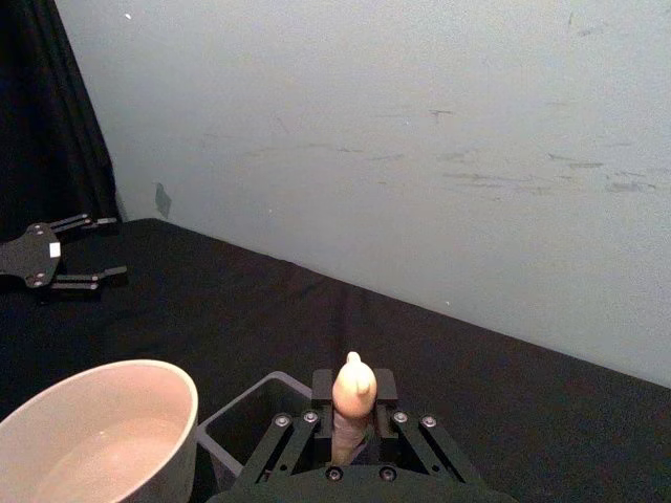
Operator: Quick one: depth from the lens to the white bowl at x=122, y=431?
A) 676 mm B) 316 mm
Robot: B) 316 mm
